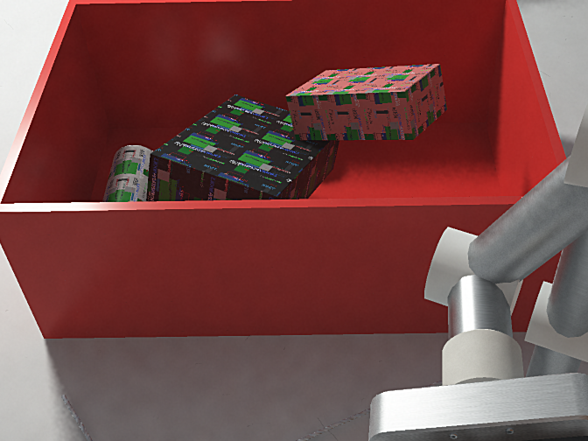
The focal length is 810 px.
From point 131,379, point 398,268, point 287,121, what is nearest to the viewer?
point 398,268

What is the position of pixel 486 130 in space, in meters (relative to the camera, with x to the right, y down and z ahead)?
(0.292, -0.136, 1.213)

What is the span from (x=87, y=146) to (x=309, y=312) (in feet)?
1.380

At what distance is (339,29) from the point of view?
1.113m

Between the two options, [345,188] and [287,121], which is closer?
[287,121]

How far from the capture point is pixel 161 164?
35.72 inches

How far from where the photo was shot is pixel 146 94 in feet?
3.949

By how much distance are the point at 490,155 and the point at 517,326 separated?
0.314 meters

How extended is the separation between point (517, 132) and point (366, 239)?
11.84 inches

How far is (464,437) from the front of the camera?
0.493m

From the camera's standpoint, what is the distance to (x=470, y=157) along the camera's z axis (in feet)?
3.854

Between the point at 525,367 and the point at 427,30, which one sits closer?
the point at 525,367

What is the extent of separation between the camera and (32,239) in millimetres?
857

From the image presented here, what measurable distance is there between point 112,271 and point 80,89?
0.333 metres

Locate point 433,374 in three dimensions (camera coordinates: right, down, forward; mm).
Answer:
(161, 178, 927)

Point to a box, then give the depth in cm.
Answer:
(240, 157), 93.4 cm

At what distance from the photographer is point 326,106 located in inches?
37.47

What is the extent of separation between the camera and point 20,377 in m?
0.951
